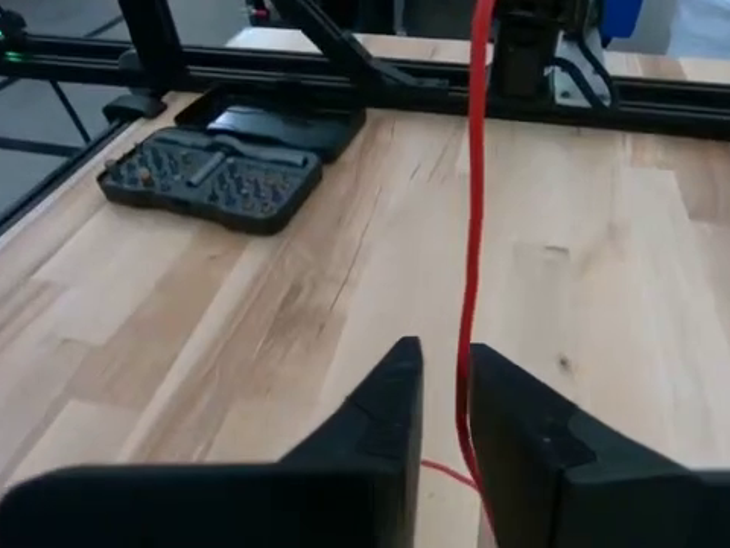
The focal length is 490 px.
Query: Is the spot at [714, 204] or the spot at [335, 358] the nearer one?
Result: spot at [335, 358]
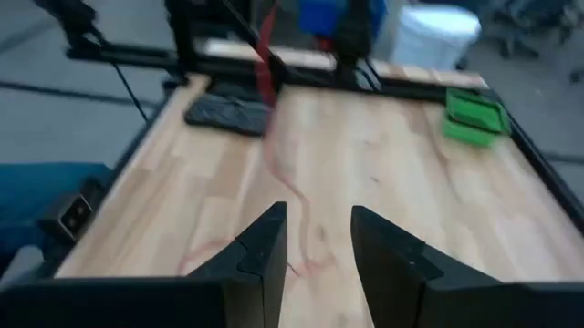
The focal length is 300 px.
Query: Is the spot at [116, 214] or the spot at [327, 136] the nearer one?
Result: spot at [116, 214]
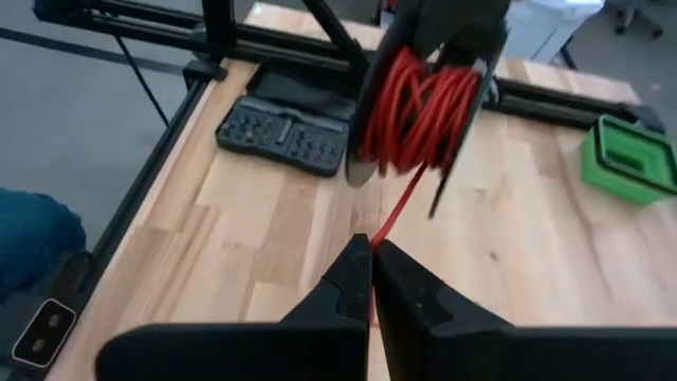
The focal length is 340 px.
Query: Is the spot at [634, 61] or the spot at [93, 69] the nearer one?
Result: spot at [93, 69]
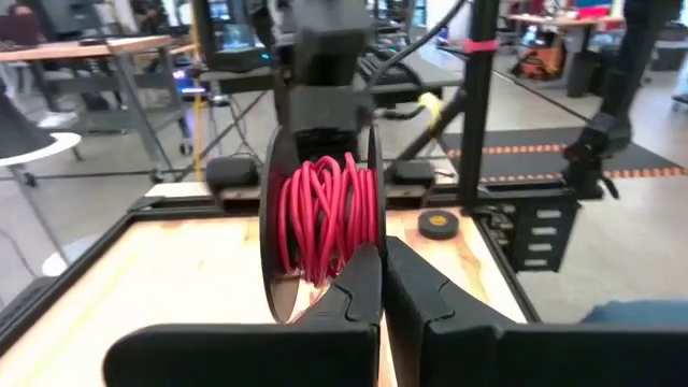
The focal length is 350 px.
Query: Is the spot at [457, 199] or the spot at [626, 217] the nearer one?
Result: spot at [457, 199]
